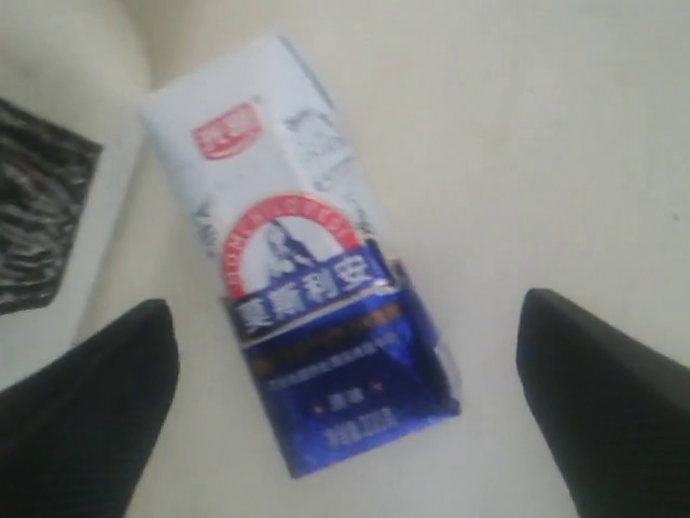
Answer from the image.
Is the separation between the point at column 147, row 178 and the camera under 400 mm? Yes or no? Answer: Yes.
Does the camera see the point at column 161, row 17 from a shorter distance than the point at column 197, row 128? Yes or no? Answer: No.
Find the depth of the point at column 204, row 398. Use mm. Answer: Roughly 178 mm.
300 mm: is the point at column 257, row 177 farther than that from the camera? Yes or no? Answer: No.
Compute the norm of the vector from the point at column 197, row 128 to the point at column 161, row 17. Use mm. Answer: Roughly 81 mm.
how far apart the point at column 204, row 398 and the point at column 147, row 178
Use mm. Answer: Roughly 78 mm.
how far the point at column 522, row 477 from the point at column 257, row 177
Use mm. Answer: Roughly 120 mm.
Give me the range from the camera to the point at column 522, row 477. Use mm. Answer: Roughly 163 mm.
